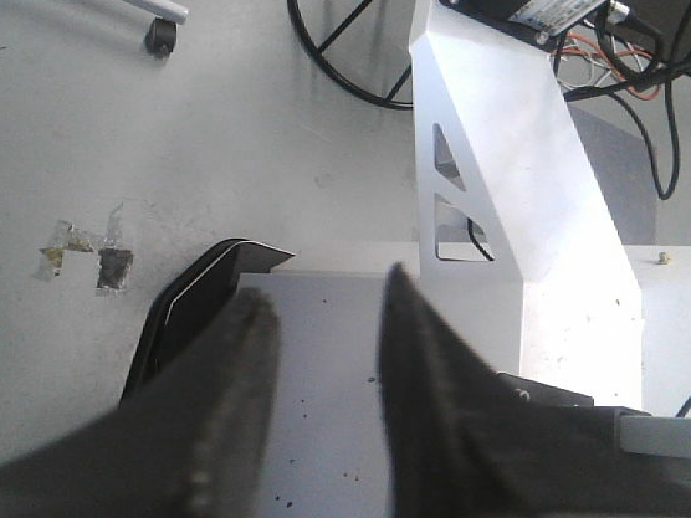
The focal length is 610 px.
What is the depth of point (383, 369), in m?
0.12
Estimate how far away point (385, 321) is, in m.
0.12
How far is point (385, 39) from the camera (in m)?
1.39
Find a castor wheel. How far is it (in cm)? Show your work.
Pixel: (162, 36)
Edges: (156, 53), (167, 20)
Span in pixels = sqrt((167 - 156)**2 + (53 - 20)**2) = 35 px
True span ~ 6.3 cm
Depth = focal length * true span / span in pixels = 610 * 6.3 / 35 = 109.8 cm
